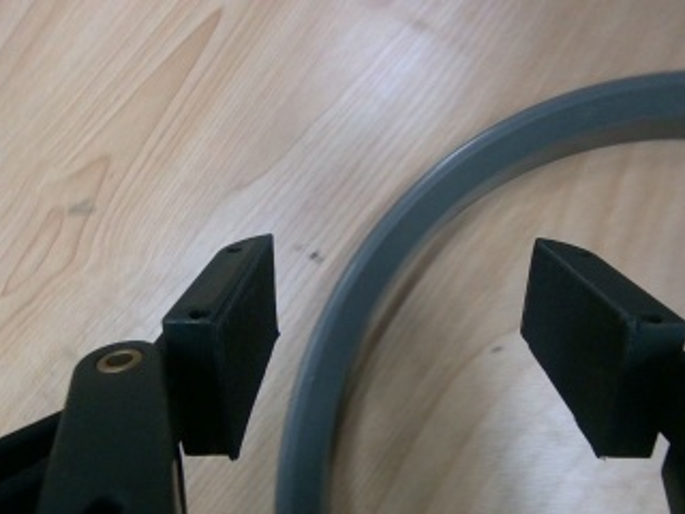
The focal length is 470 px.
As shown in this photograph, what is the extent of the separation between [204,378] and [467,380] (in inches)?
3.79

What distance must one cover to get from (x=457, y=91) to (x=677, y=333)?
12.1cm

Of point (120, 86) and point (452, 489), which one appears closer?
point (452, 489)

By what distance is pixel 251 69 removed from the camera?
0.177 meters

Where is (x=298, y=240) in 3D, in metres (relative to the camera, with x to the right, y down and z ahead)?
(-0.015, -0.006, 0.162)

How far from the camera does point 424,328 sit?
15.1cm

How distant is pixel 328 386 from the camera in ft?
0.430

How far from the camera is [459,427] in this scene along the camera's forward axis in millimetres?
144

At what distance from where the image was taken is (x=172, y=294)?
16.3cm

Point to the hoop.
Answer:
[356,298]

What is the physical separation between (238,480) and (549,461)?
0.317 ft

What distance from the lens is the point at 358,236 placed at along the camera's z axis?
0.523 feet

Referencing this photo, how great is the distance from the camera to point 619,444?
2.98 inches

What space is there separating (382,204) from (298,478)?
0.294ft

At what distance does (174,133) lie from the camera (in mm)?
176

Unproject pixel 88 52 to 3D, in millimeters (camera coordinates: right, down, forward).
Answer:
(-101, -81, 187)

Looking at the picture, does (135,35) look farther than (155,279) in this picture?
Yes

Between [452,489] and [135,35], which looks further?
[135,35]
